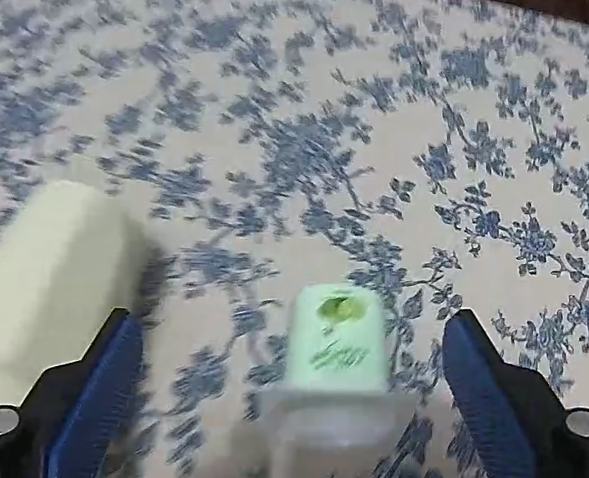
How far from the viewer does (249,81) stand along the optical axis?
39.7 centimetres

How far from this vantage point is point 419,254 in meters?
0.30

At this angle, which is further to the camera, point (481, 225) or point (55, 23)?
point (55, 23)

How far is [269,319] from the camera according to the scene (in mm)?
273

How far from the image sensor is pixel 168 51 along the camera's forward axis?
0.42 meters

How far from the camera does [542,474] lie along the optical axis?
0.07 meters

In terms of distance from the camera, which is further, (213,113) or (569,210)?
(213,113)

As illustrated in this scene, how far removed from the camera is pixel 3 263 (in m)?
0.20

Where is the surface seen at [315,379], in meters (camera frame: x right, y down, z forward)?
(0.008, 0.056, 0.199)

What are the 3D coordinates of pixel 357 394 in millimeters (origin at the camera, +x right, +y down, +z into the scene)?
(25, 62, 197)

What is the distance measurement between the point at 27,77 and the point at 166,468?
0.35 m

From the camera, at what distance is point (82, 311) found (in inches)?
7.90

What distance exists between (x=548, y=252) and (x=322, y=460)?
192mm

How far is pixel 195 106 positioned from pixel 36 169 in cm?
12.9

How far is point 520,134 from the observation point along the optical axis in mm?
373

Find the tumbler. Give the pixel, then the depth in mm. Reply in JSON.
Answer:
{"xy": [27, 297], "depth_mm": 186}

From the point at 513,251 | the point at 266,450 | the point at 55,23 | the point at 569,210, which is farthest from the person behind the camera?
the point at 55,23

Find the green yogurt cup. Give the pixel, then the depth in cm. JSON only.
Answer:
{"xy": [337, 359], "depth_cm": 20.5}

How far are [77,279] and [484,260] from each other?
229 millimetres
